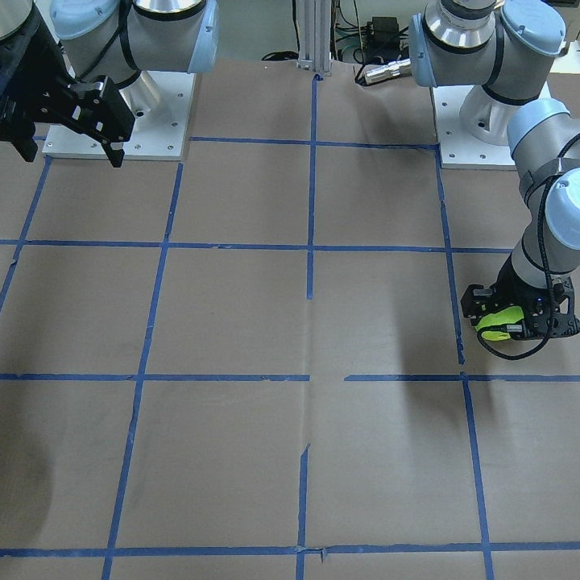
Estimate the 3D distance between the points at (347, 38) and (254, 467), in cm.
199.3
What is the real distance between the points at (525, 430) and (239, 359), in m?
0.44
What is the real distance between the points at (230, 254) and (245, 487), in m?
0.39
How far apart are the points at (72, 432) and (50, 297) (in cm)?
23.5
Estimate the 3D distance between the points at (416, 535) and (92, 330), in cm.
57.2
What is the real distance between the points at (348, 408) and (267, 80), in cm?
72.0
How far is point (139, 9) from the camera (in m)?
0.88
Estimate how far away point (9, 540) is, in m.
0.72
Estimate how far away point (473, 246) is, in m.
0.99
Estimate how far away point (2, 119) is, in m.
0.41
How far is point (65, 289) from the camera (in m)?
0.91
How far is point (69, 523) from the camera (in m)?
0.74
